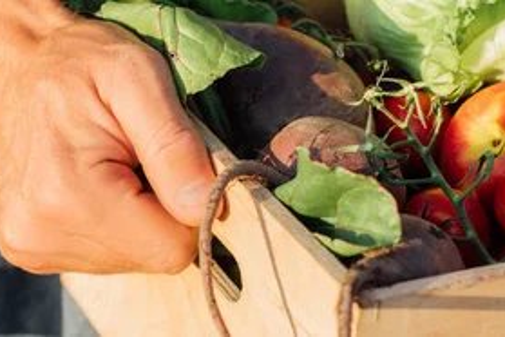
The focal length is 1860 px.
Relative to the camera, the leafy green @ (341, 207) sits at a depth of 813 mm.
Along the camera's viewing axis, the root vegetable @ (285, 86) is 988 mm out.
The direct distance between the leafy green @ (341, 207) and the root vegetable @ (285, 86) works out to 185 mm.
